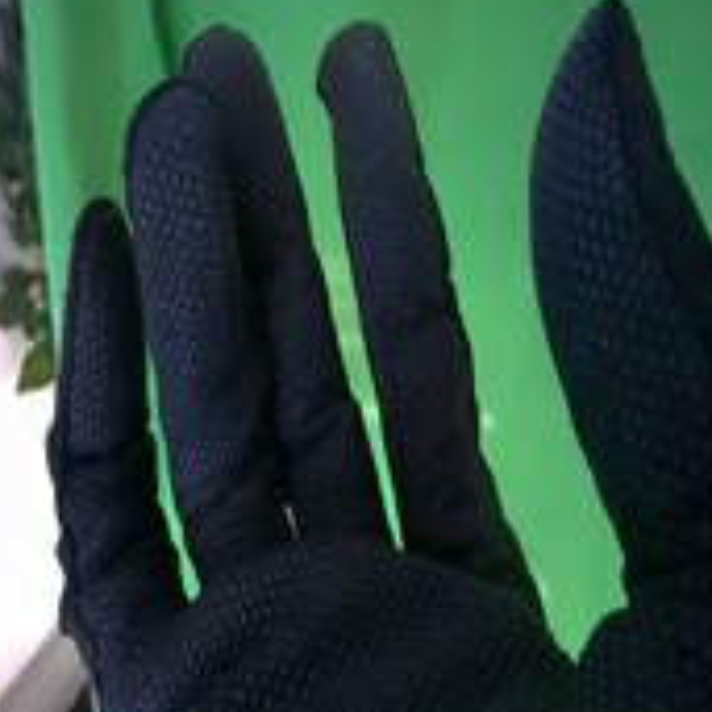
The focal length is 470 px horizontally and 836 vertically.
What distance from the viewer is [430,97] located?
69.7 cm

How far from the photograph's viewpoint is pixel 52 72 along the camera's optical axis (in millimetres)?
724

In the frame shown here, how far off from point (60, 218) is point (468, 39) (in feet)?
2.21

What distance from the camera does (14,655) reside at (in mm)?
2969

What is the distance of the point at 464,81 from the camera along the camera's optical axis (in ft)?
2.24

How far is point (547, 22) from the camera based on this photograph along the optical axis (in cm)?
66.1

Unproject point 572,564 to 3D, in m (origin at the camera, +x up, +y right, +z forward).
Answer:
(-0.178, 0.329, 0.717)

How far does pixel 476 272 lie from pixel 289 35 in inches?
13.72

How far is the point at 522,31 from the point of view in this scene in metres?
0.67

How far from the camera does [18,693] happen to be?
299.4 centimetres

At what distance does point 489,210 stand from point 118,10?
23.44 inches

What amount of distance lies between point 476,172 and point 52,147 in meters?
0.67

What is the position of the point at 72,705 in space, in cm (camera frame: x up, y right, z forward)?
(-148.3, -213.4, 344.2)

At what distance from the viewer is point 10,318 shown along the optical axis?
9.450 feet

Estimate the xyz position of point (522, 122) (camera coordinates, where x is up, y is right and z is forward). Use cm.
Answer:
(18.7, 23.7, 67.9)

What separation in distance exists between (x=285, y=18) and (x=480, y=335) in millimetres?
401

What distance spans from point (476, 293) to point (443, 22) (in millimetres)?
225

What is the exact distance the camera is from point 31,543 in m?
3.09
